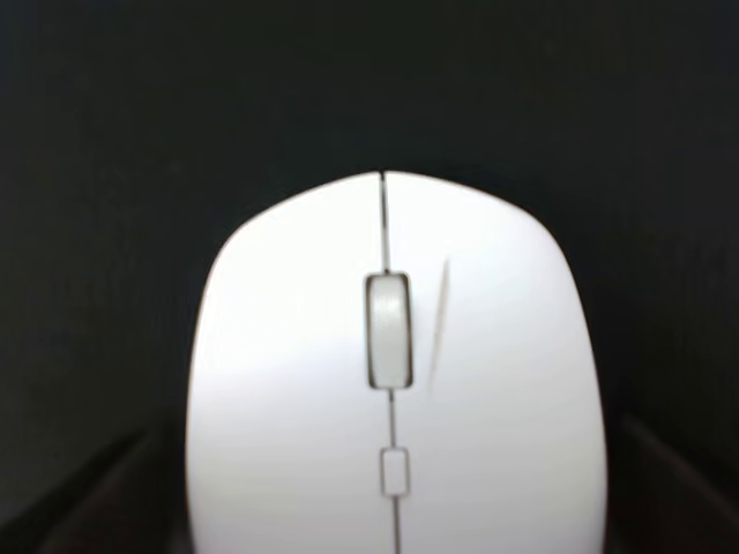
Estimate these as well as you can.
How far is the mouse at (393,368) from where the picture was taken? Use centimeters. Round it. 9 cm.
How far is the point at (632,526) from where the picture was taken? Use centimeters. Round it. 11 cm.
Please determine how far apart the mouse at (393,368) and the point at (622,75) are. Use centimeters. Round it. 7 cm.
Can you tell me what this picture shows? A white computer mouse with a scroll wheel and a thin mark on it sits against a dark background, with blurry dark shapes at the lower corners.
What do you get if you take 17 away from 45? 28
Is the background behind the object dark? Yes, it's nearly black.
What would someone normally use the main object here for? It is used to move a pointer and click on things on a computer.
